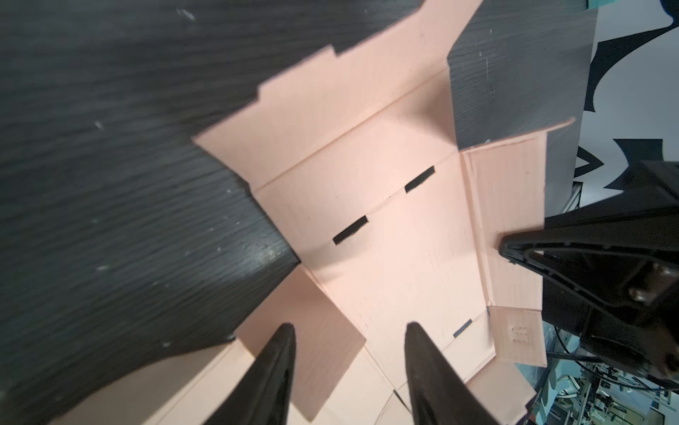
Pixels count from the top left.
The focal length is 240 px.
Input: Estimate the camera's range to point 572,58. Answer in inches. Use a full sentence.
Output: The range from the camera to point 572,58 is 13.0 inches.
Input: Are the camera and point 553,19 separated by more than 6 inches?
Output: Yes.
Input: Quick one: depth of point 193,125? Answer in inches. Use a full sentence.
Output: Point 193,125 appears at a camera distance of 3.1 inches.
